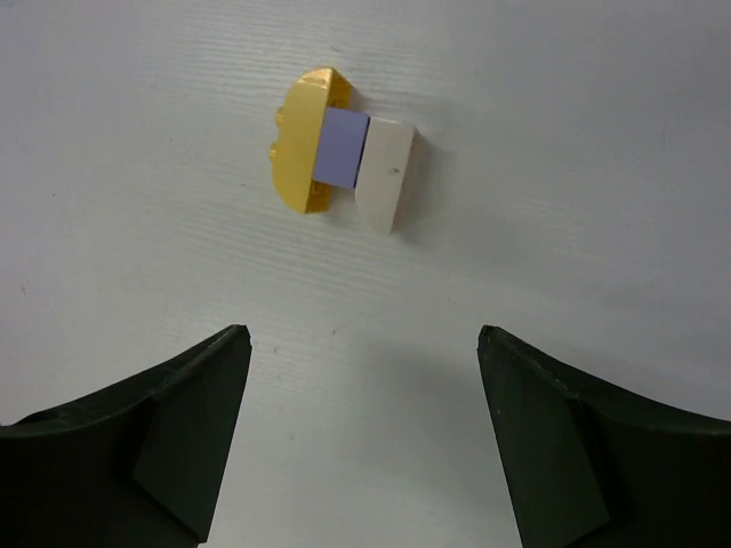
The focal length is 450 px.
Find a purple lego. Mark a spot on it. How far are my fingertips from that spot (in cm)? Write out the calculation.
Where the fingertips would meet: pixel (361, 335), depth: about 14.9 cm
Purple lego: pixel (344, 131), depth: about 18.8 cm
Forward = object depth - fingertip depth = 18.8 - 14.9 = 3.9 cm
Right of the fingertips: about -0.7 cm
Down from the fingertips: about -8.0 cm
Total distance = sqrt(forward^2 + right^2 + down^2) = sqrt(3.9^2 + (-0.7)^2 + (-8.0)^2) = 8.9 cm
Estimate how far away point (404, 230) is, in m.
0.220
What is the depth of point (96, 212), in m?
0.258
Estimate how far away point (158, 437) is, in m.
0.087
